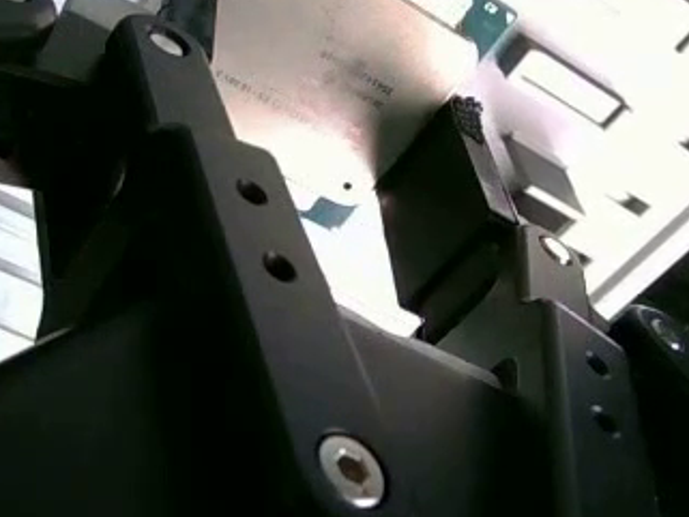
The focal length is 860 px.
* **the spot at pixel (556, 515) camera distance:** 3 in.
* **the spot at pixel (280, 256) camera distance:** 3 in.
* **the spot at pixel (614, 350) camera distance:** 5 in.
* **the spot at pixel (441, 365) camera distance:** 4 in.
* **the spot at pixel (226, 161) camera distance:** 4 in.
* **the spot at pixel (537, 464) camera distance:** 4 in.
